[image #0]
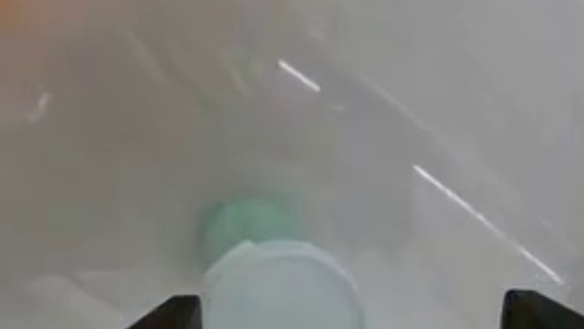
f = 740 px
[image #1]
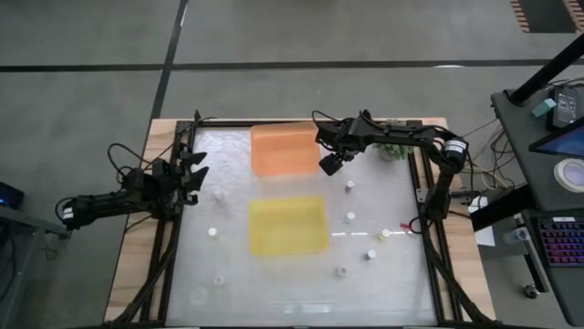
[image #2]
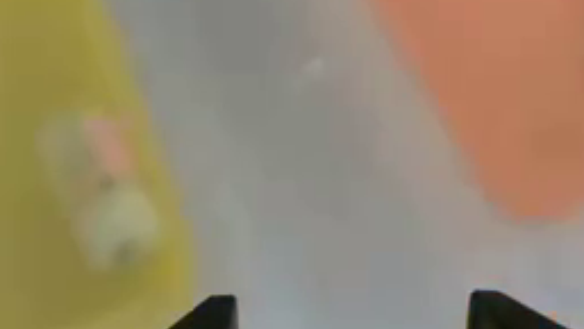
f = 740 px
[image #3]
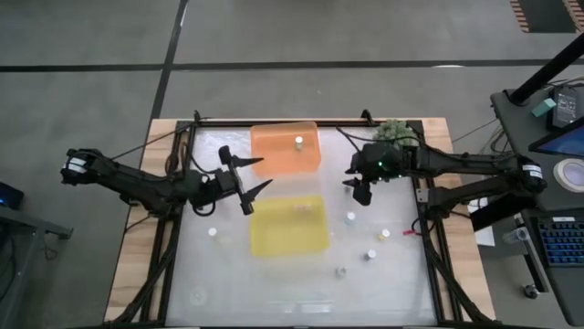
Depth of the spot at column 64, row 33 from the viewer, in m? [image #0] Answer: 0.166
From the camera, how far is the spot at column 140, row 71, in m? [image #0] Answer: 0.169
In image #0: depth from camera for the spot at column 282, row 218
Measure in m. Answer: 0.177
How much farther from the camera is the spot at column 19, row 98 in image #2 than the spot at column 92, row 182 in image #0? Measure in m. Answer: 0.180
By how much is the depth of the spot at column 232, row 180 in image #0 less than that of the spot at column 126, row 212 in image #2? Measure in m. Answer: 0.139
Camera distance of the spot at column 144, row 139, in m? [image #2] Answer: 0.332
